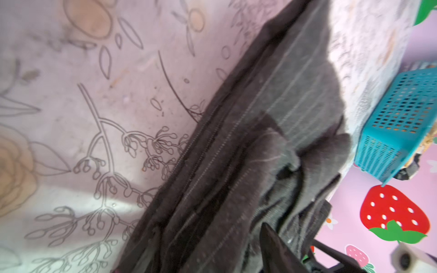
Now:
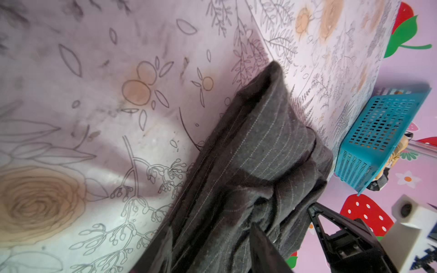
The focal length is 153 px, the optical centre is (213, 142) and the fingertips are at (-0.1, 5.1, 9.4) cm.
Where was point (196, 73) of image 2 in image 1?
[178, 1]
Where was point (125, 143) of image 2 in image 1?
[83, 96]
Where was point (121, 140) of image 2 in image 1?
[77, 91]
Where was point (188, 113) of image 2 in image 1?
[172, 61]
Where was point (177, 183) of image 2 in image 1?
[167, 159]
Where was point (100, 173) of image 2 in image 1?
[53, 137]
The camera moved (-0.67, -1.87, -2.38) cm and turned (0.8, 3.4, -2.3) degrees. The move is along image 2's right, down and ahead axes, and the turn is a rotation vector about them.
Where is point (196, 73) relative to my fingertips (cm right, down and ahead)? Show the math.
In image 1: (178, 1)
Lens distortion: small
Without the rotation = (178, 1) rotated by (-0.8, -3.4, 2.3) degrees = (175, 1)
Parallax in y = 1 - 73 = -72 px
Pixels from centre = 1 - 142 = -141 px
Depth = (focal length * move down - pixels from centre * move ahead) / parallax = (153 * (-1.87) - (-141) * (-2.38)) / (-72) = (-286.11 - 335.58) / (-72) = -621.69 / (-72) = 8.6 cm
Right of the camera: about -0.9 cm
Down from the camera: about -3.6 cm
From the fingertips = (right, down, depth) - fingertips = (-0.9, -3.6, 8.6) - (-0.1, 5.1, 9.4) = (-0.8, -8.7, -0.8) cm
Between the fingers? no
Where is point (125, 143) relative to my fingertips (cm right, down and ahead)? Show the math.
In image 1: (83, 96)
Lens distortion: small
Without the rotation = (83, 96) rotated by (-0.8, -3.4, 2.3) degrees = (69, 90)
Parallax in x = 69 - 125 = -56 px
Pixels from centre = 69 - 213 = -144 px
Depth = (focal length * move right - pixels from centre * move ahead) / parallax = (153 * (-0.67) - (-144) * (-2.38)) / (-56) = (-102.51 - 342.72) / (-56) = -445.23 / (-56) = 8.0 cm
Right of the camera = (x - centre x) * depth / focal length = (125 - 213) * 8.0 / 153 = -4.6 cm
Down from the camera = (y - centre y) * depth / focal length = (143 - 142) * 8.0 / 153 = 0.1 cm
From the fingertips = (right, down, depth) - fingertips = (-4.6, 0.1, 8.0) - (-0.1, 5.1, 9.4) = (-4.5, -5.0, -1.4) cm
Between the fingers? no
